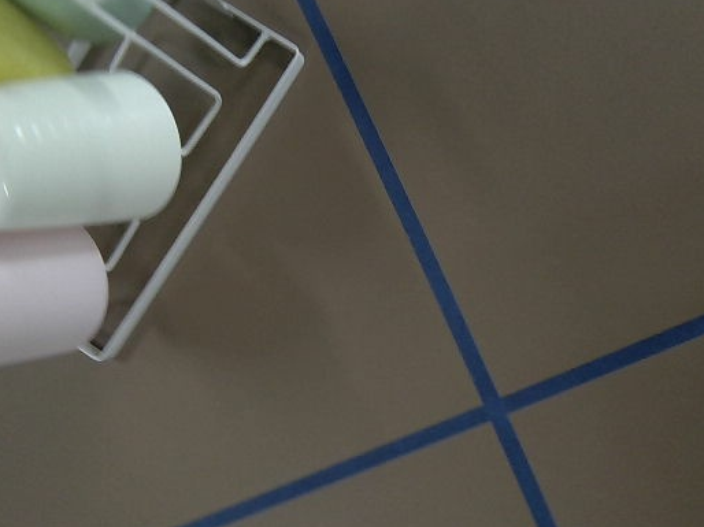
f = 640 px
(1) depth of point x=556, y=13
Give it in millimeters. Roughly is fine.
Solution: Approx. 353mm
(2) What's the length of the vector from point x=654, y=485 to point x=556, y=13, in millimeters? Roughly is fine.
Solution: Approx. 261mm
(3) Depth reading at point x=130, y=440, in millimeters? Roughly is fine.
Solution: Approx. 369mm
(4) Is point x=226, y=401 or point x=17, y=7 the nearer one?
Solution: Point x=17, y=7
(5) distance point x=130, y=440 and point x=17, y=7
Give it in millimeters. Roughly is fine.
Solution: Approx. 236mm
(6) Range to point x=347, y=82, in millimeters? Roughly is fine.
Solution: Approx. 363mm
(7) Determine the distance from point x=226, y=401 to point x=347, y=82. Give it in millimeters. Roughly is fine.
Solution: Approx. 195mm
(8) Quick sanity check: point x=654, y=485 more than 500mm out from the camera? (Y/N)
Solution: N
